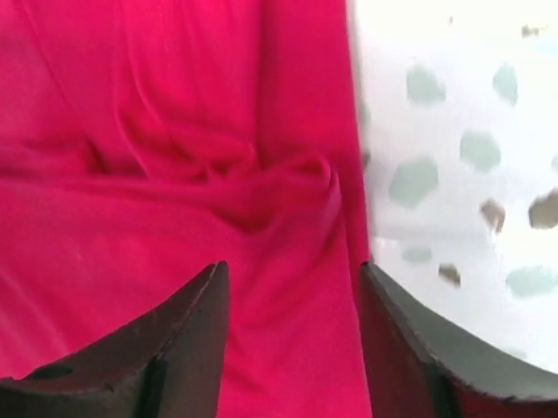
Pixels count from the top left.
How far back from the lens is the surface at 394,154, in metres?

0.193 metres

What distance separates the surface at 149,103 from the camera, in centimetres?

19.0 centimetres

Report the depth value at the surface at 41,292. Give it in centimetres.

23.2 centimetres

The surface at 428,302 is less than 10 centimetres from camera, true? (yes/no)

no

